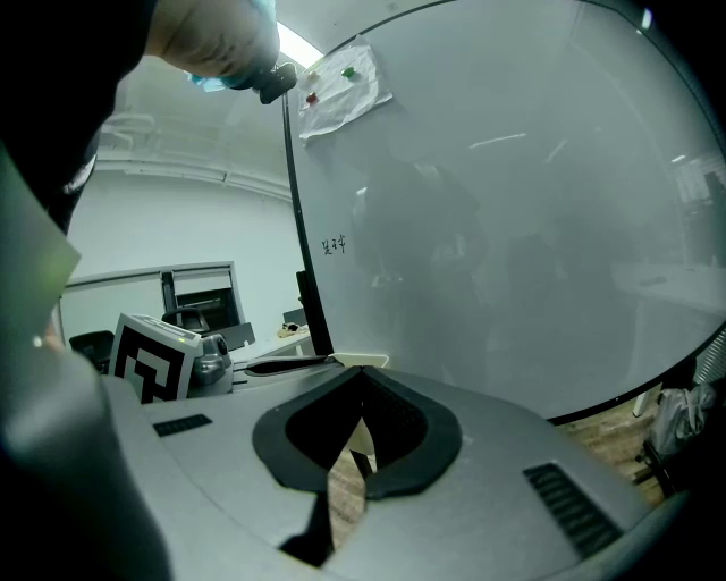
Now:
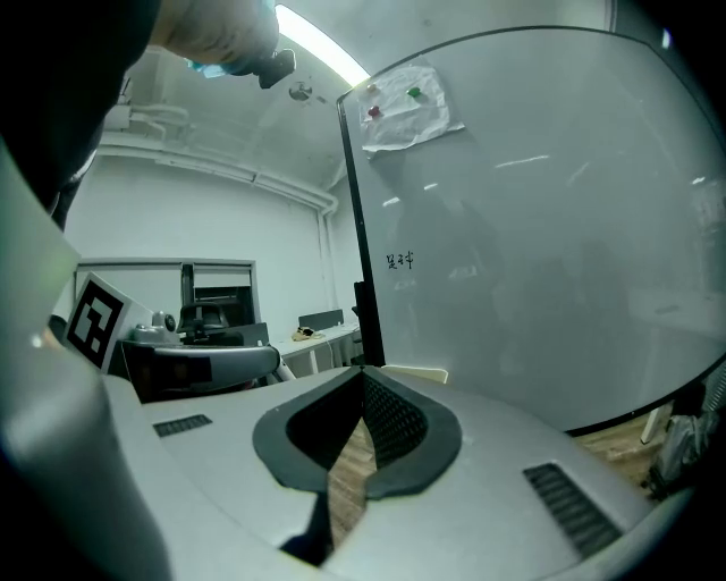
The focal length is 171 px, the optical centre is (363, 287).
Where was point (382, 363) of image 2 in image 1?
[331, 351]
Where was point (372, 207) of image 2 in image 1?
[308, 194]
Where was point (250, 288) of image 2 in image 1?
[231, 290]
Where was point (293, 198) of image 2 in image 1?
[266, 193]
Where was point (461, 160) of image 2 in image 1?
[389, 132]
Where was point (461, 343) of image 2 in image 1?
[400, 327]
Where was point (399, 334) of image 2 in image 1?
[342, 321]
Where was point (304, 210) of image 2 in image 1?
[279, 204]
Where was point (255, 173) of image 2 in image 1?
[226, 172]
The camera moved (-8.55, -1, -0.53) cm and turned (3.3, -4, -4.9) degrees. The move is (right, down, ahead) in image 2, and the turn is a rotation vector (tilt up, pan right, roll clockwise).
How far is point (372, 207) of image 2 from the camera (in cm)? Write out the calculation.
Same point in image 1: (308, 194)
Lens distortion: too large to triangulate
Estimated depth: about 31.3 cm
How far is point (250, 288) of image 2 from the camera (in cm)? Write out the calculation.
Same point in image 1: (231, 290)
Lens distortion: too large to triangulate
Estimated depth: about 197.0 cm
